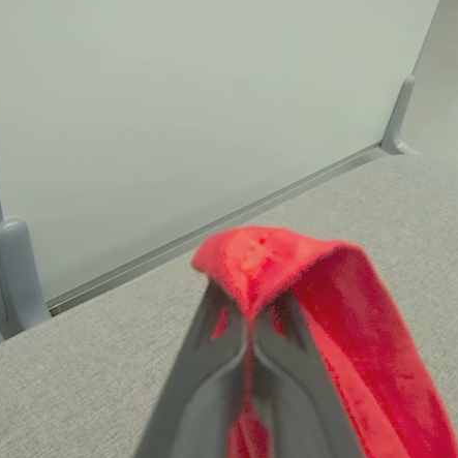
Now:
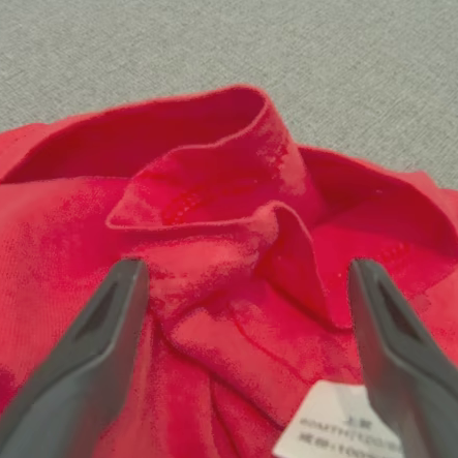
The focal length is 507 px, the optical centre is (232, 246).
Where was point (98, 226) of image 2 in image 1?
out of view
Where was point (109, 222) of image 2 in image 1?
out of view
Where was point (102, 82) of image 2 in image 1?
hidden
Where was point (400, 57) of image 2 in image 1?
out of view
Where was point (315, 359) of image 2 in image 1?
out of view
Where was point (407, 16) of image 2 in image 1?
out of view
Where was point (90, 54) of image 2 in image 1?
hidden
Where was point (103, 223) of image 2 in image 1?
out of view
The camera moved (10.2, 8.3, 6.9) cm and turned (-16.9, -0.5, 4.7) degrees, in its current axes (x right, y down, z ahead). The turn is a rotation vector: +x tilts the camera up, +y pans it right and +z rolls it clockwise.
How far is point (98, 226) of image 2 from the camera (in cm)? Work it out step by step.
Same point in image 1: out of view, so can't triangulate
Estimated depth ~ 11.6 cm
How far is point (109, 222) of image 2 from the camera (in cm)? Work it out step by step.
Same point in image 1: out of view, so can't triangulate
Estimated depth ~ 11.6 cm
